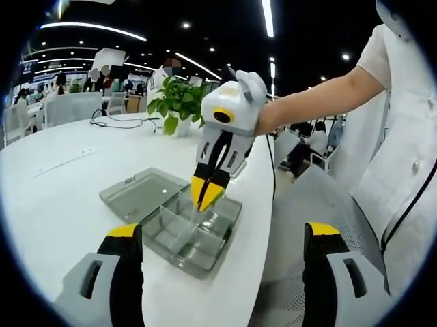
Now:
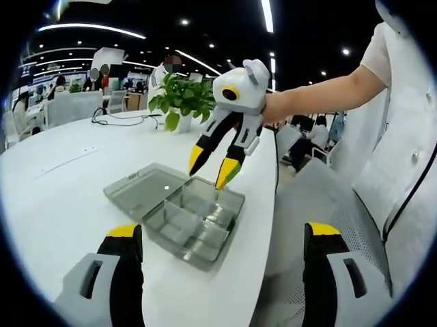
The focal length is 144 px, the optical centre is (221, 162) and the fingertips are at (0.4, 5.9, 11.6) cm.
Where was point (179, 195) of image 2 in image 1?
[175, 201]
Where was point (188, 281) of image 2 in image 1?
[183, 289]
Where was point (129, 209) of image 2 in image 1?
[125, 214]
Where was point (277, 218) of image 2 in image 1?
[275, 224]
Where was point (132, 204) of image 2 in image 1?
[129, 208]
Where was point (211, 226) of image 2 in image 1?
[207, 234]
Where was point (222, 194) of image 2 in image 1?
[218, 201]
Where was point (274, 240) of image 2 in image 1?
[271, 247]
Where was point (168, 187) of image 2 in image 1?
[165, 191]
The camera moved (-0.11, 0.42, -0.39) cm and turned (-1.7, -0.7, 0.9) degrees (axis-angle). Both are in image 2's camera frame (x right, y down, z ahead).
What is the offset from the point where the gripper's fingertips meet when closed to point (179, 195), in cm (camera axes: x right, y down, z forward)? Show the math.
Same point in image 1: (175, 201)
Lens distortion: small
Without the rotation = (175, 201) rotated by (1.7, 0.7, -0.9) degrees = (178, 197)
Parallax in y = 197 - 195 = 2 px, too small to triangulate
Depth: about 25.5 cm
Right of the camera: about -7.9 cm
Down from the camera: about 6.1 cm
Offset = (right, down, depth) - fingertips = (-7.9, 6.1, 25.5) - (0.4, 5.9, 11.6) = (-8.3, 0.2, 13.9) cm
If I closed now, would that point be between the fingertips? no
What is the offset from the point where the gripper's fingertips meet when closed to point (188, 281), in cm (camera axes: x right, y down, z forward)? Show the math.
Same point in image 1: (183, 289)
Lens distortion: too large to triangulate
Depth: about 13.8 cm
Right of the camera: about -4.5 cm
Down from the camera: about 16.0 cm
Offset = (right, down, depth) - fingertips = (-4.5, 16.0, 13.8) - (0.4, 5.9, 11.6) = (-4.9, 10.1, 2.2) cm
If I closed now, would that point be between the fingertips? no
